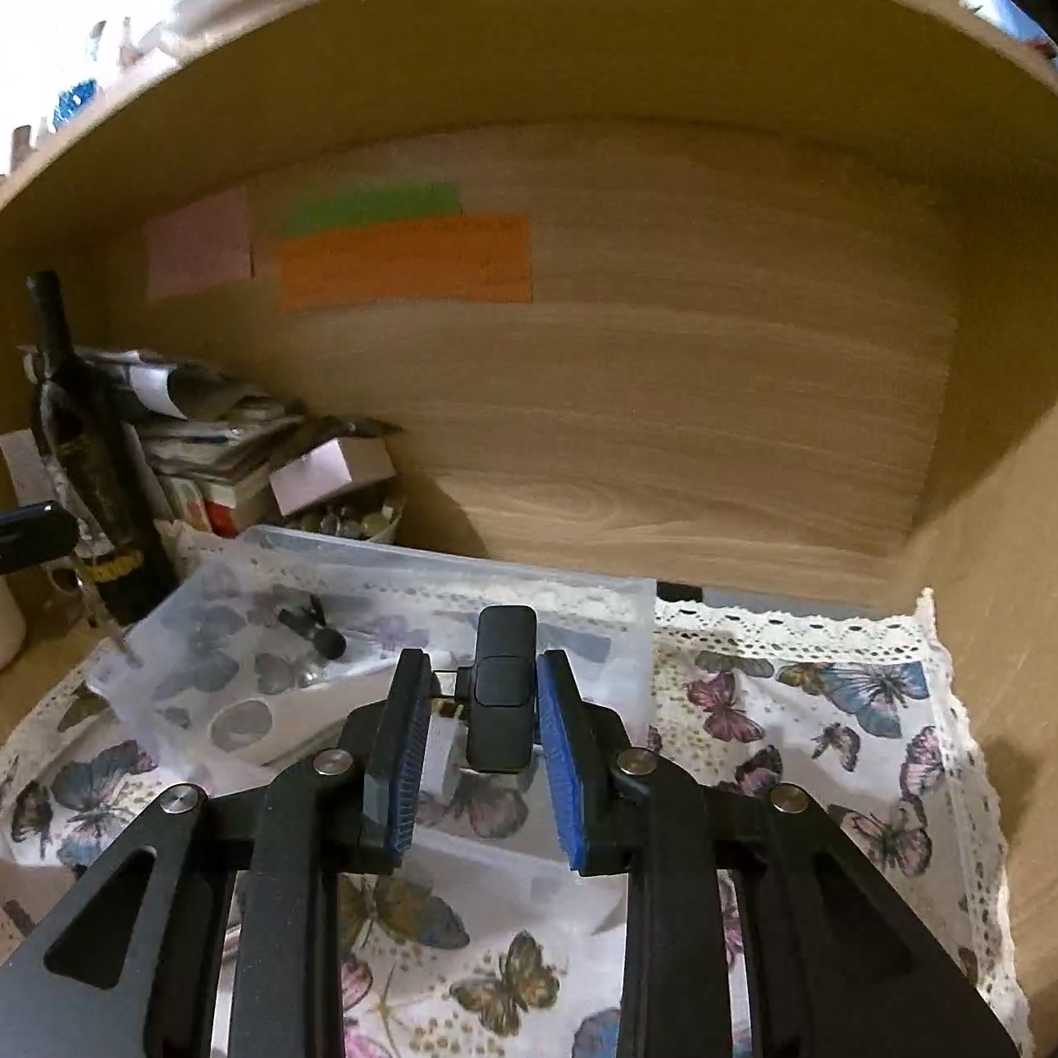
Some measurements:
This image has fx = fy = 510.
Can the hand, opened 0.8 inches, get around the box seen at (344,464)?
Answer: No
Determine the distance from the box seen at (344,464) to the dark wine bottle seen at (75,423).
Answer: Roughly 20.8 centimeters.
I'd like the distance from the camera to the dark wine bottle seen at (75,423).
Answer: Around 26.6 centimeters.
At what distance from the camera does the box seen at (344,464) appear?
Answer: Depth: 34.5 centimeters.
